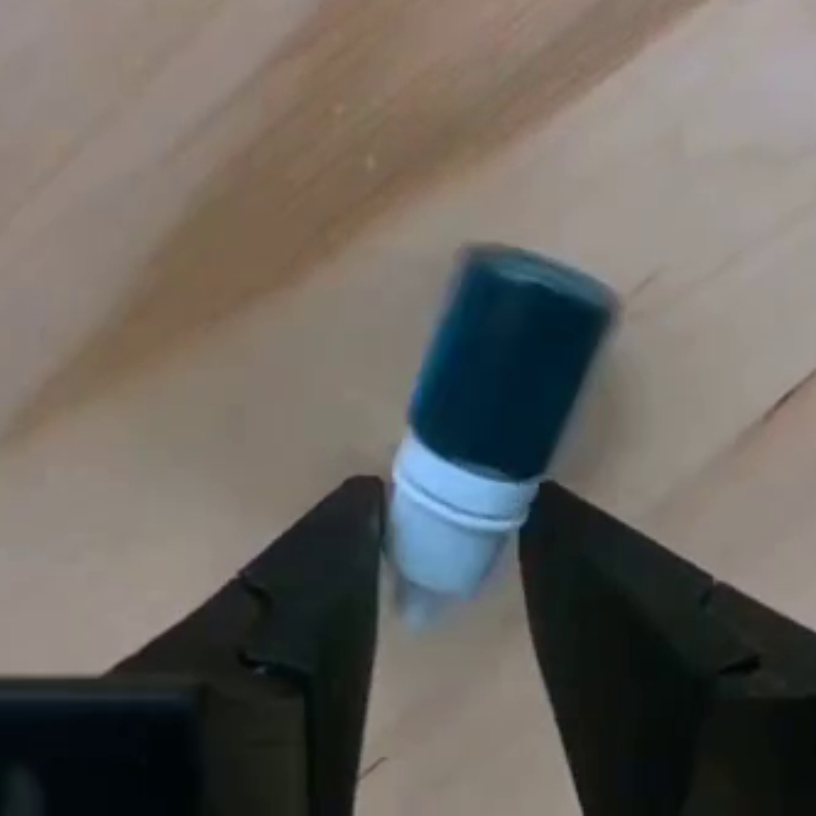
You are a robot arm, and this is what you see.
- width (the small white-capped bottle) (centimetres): 1.6
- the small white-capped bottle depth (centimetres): 7.8
